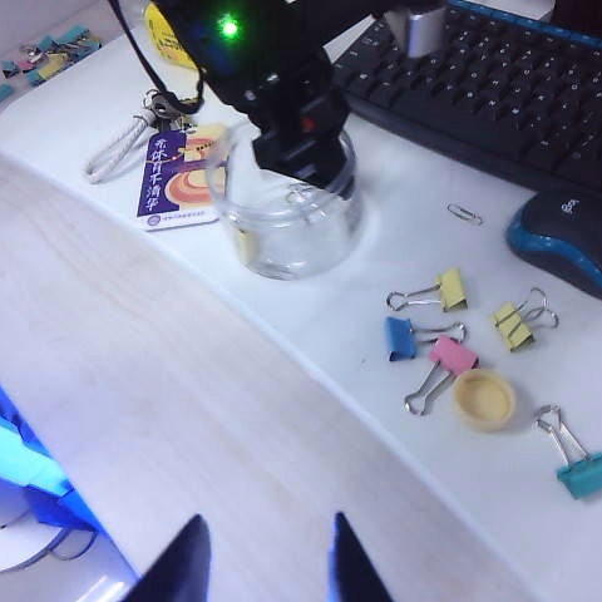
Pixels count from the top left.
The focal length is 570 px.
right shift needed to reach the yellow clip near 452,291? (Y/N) Y
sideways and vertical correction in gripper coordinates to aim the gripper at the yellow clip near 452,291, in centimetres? You'd move 8 centimetres to the right and 10 centimetres down.
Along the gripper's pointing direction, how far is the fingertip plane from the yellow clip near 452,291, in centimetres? 25 centimetres along the approach axis.
